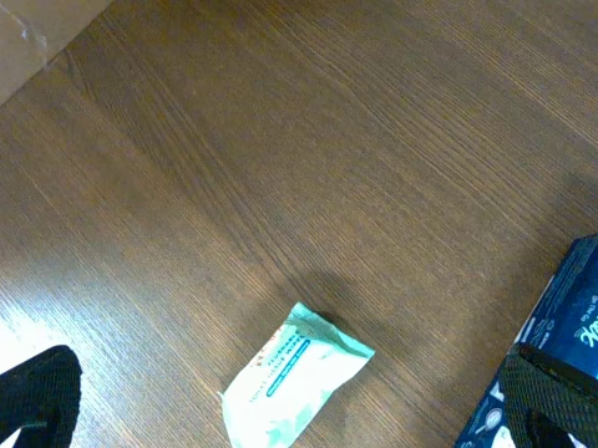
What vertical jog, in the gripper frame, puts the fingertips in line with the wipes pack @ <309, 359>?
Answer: down: 0.140 meters
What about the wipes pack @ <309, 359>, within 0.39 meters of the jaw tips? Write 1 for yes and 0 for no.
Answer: 1
